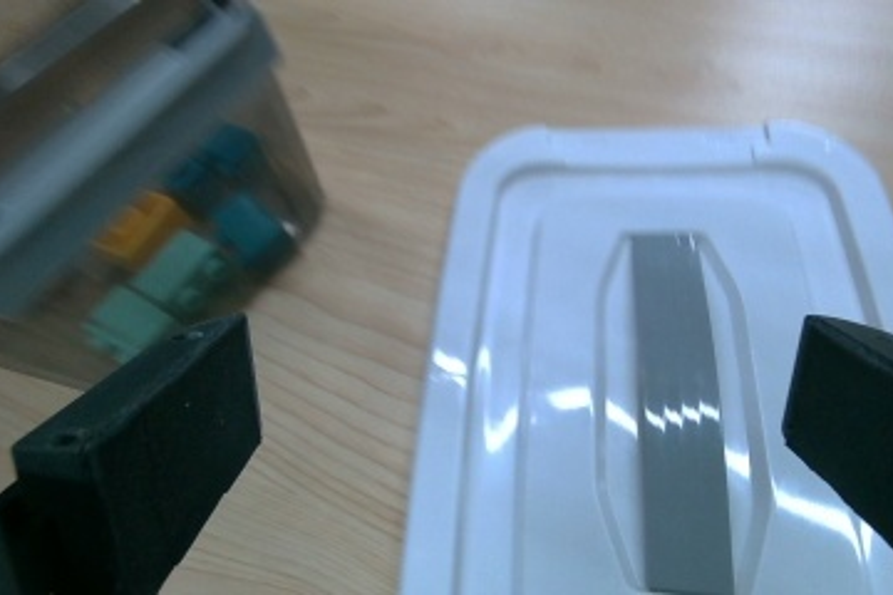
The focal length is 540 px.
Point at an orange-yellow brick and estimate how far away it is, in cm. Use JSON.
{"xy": [152, 229], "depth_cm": 16.6}
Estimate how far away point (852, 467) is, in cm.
7.8
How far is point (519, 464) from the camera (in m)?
0.18
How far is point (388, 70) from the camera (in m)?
0.29
